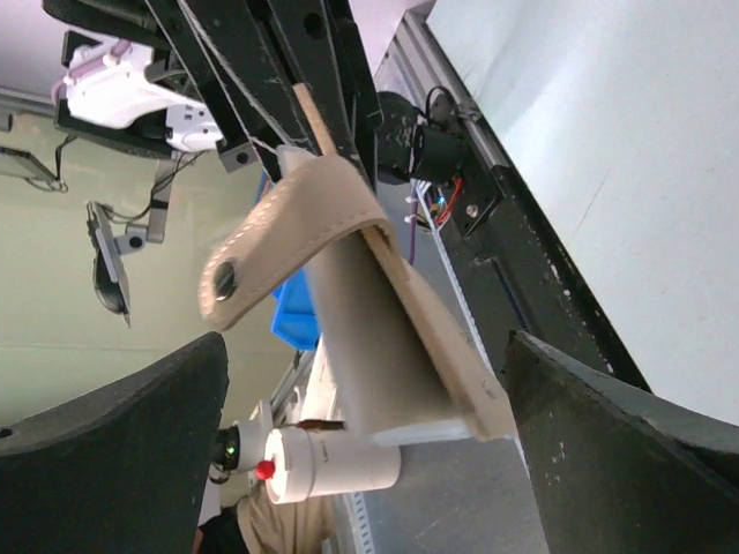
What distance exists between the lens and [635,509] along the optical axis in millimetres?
76

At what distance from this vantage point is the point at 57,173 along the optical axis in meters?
0.88

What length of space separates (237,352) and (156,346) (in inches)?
10.98

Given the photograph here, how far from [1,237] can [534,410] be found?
5.030ft

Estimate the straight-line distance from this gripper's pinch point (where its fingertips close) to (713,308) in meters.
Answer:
0.30

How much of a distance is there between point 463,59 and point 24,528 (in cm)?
65.8

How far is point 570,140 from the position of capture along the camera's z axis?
1.508 ft

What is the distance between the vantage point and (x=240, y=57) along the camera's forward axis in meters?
0.17

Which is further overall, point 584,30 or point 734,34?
point 584,30

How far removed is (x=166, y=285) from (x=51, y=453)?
1.58 m

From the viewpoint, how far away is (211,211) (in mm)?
1402

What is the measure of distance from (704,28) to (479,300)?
30.2cm

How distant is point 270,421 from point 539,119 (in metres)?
0.83

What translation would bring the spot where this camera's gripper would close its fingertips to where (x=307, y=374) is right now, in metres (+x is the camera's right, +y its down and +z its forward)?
(-0.118, 0.170, 0.805)

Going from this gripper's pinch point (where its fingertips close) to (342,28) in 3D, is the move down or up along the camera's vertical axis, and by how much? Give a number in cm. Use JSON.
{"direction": "up", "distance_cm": 12.0}

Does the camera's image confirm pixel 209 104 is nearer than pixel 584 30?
Yes

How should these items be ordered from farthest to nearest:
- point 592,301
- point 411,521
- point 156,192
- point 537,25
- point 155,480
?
point 156,192 > point 411,521 > point 537,25 > point 592,301 > point 155,480

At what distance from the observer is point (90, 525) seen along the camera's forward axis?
2.92 inches

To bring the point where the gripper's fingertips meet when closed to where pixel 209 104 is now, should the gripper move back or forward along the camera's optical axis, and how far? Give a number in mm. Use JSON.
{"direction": "forward", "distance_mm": 63}

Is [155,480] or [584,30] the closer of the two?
[155,480]

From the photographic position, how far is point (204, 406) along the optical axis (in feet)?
0.41

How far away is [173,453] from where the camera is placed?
0.345 feet

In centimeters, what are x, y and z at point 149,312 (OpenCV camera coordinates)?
(-70.9, 11.3, 159.1)

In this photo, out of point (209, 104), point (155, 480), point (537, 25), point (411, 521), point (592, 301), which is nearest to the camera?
point (155, 480)

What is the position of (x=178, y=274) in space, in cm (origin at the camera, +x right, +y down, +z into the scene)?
(-58.7, -0.9, 152.0)

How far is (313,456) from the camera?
59.8 centimetres

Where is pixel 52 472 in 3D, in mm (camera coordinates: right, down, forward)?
(-42, 26, 65)
